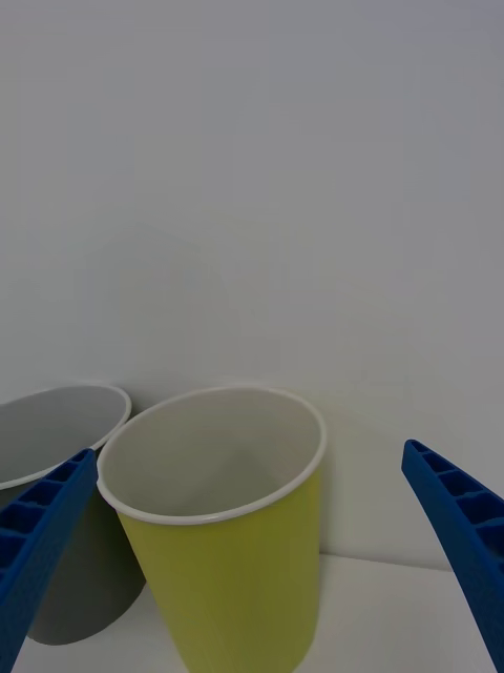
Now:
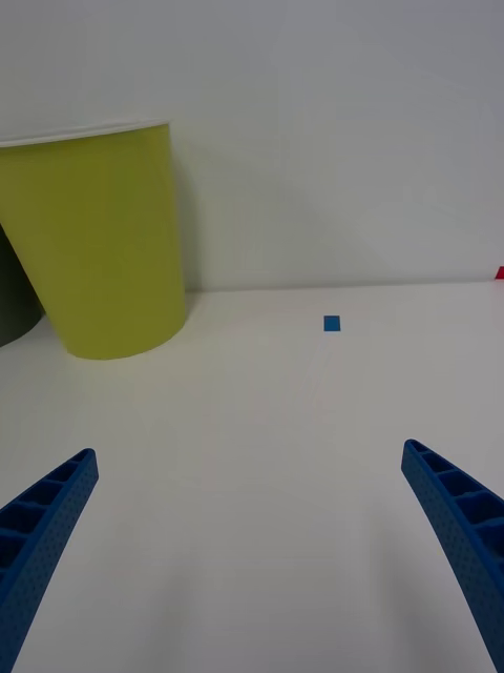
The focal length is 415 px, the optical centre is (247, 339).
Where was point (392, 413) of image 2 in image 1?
out of view
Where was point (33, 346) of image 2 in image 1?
[141, 631]
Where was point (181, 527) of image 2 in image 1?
out of view
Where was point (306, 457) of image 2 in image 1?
out of view
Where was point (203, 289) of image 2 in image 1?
[330, 550]
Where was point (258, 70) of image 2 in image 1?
[423, 359]
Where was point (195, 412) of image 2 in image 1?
out of view
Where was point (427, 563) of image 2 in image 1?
out of view
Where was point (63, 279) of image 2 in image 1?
[191, 618]
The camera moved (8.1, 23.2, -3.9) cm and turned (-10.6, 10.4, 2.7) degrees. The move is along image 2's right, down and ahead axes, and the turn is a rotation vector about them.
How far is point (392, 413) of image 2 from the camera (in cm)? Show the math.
Same point in image 1: out of view, so can't triangulate
Depth by eye ≈ 35.6 cm
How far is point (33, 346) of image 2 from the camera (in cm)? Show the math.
Same point in image 1: (141, 631)
Lens distortion: small
Corrected for the turn = (141, 631) rotated by (10.6, -10.4, -2.7) degrees = (84, 547)
Parallax in y = 547 − 346 = 201 px
Pixels from centre = 547 − 339 = 208 px
Depth = (focal length × move down − pixels from centre × move ahead) / parallax = (415 × 23.2 − 208 × (-3.9)) / 201 = (9628 − (-811.2)) / 201 = 10439.2 / 201 = 51.9 cm
